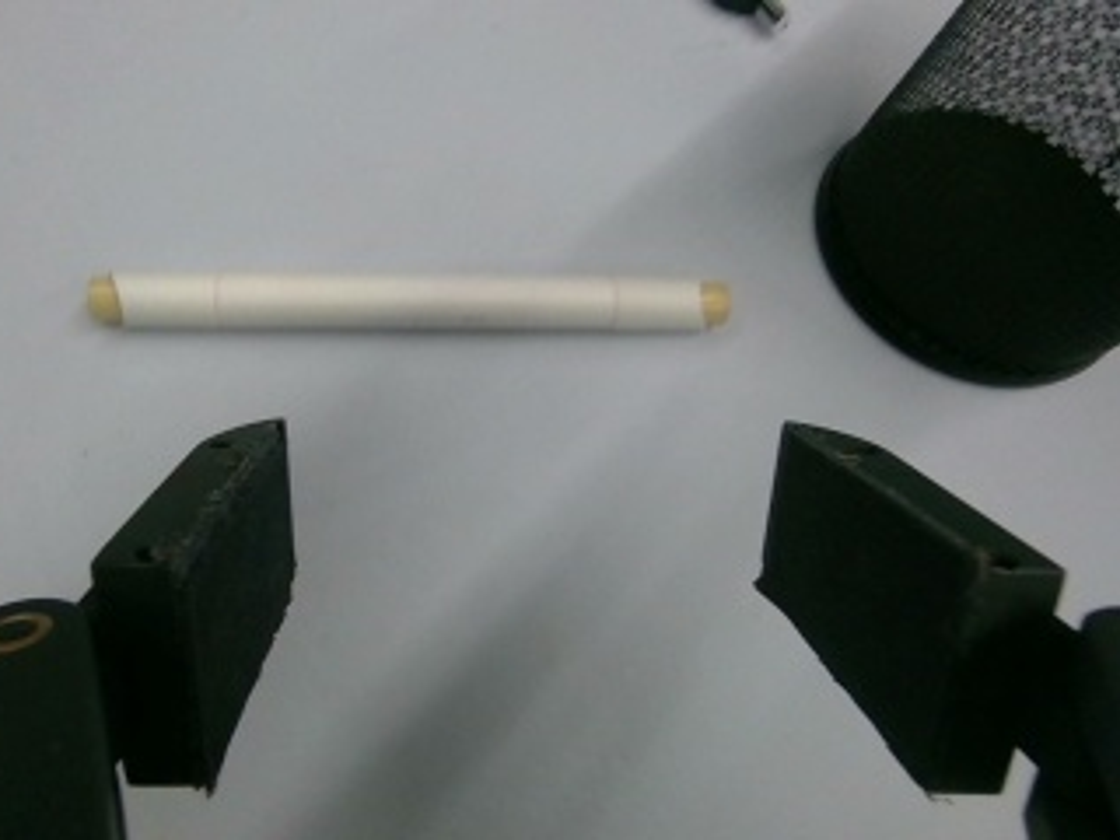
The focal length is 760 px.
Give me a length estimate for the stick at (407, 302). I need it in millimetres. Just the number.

147

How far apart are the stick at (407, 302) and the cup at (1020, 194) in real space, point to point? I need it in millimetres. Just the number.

131

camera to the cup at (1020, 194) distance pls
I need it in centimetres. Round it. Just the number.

16

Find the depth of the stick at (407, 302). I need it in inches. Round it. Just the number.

7

